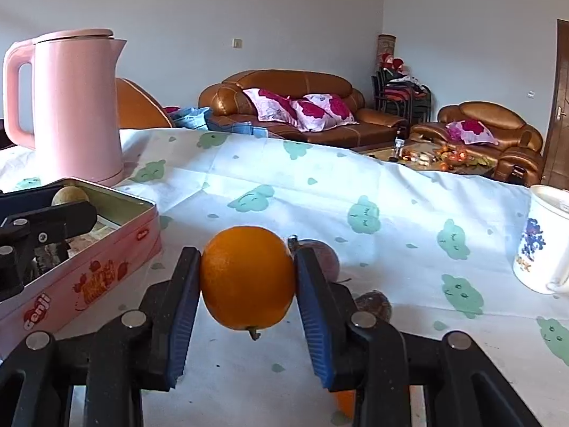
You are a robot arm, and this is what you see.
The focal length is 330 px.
Query: If the orange seen at column 245, row 267 were in the middle of the frame, which direction, right or left, would the camera turn to put the tall pink kettle seen at column 74, row 89 there instead?
Result: left
Query: With the origin at the orange seen at column 245, row 267 and x increasing to the left in the image, is the tall pink kettle seen at column 74, row 89's x coordinate negative or positive?
Result: positive
Query: Someone ordered these by distance from the lens, farthest first: the orange seen at column 245, row 267, then the tall pink kettle seen at column 74, row 89. Is that wrong or correct?
Result: wrong
